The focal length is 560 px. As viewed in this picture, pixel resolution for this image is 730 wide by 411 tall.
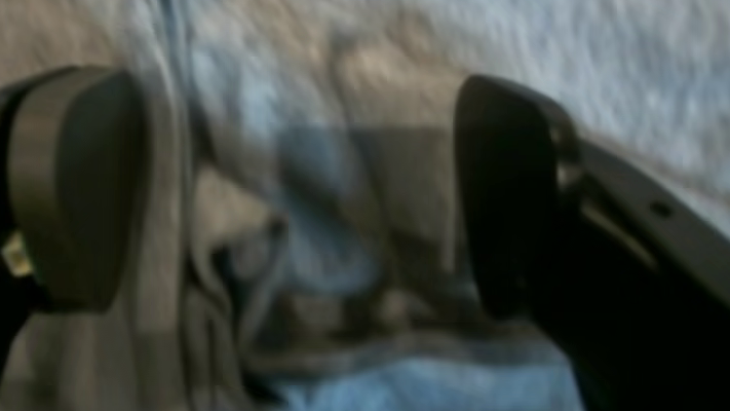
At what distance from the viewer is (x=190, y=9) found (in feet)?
0.345

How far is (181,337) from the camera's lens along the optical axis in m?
0.114

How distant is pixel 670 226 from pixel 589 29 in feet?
0.239

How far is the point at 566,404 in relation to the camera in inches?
5.49

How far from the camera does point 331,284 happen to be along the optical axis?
114 millimetres

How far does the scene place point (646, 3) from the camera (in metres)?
0.127

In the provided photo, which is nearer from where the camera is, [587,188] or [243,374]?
[587,188]

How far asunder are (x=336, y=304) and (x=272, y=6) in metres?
0.063

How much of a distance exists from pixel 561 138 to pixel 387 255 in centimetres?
4.4

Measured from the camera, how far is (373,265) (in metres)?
0.113

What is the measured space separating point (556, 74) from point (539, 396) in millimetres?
73

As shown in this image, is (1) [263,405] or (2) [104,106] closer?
(2) [104,106]

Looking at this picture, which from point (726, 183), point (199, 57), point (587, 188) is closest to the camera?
point (587, 188)

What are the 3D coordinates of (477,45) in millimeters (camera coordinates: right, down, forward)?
(25, -36, 128)

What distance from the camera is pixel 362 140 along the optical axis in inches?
4.19

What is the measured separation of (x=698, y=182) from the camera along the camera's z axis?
13.5cm

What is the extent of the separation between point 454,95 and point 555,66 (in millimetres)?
31

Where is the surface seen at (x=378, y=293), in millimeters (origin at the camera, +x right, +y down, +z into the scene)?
(2, 17, 114)

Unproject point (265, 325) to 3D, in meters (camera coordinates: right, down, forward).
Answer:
(-0.021, 0.024, 0.114)

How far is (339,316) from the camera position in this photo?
0.115 metres

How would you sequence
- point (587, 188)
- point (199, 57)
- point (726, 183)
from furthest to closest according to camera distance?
1. point (726, 183)
2. point (199, 57)
3. point (587, 188)
